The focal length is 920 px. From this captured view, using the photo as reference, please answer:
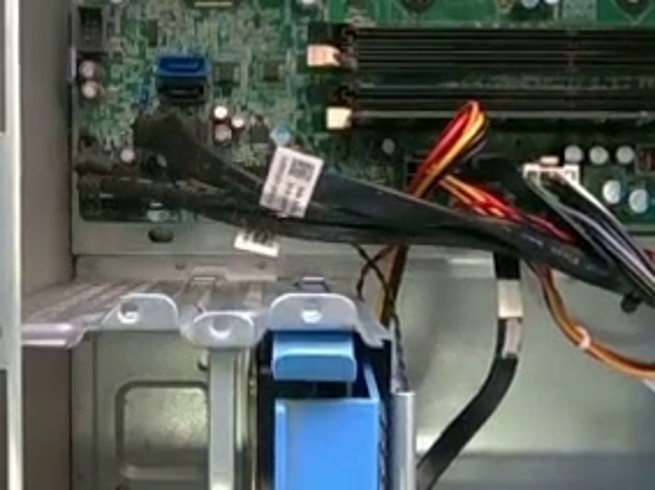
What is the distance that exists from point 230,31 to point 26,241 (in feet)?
0.346

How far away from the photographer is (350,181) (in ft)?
0.816

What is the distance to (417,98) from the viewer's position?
0.315 meters

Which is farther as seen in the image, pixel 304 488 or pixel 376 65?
pixel 376 65

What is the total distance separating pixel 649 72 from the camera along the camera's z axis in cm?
32.1

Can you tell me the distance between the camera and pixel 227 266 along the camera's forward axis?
0.329 meters

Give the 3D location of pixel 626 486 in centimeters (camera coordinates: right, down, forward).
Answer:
(11.1, 9.0, 35.2)

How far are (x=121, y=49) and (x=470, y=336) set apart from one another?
0.535ft

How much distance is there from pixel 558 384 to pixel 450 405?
4.1cm

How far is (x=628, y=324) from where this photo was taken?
0.344 metres

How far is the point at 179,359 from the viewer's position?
13.17 inches

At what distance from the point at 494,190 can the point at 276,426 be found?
0.140m

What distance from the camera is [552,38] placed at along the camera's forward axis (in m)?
0.319

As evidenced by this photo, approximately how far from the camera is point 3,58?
16.7 centimetres

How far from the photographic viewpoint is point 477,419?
0.295 meters

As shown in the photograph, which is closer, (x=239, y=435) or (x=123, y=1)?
(x=239, y=435)

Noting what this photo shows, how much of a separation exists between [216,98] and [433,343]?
4.70 inches

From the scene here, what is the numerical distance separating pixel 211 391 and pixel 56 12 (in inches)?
6.52

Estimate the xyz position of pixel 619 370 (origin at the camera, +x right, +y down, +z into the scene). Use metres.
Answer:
(0.107, 0.046, 0.349)

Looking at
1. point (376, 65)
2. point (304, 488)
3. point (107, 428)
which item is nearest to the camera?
point (304, 488)

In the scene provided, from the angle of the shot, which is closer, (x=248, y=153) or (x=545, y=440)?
(x=248, y=153)

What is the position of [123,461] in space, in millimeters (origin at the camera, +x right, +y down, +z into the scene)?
(-75, 79, 335)

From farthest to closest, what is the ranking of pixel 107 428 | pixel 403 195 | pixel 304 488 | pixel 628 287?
pixel 107 428, pixel 628 287, pixel 403 195, pixel 304 488
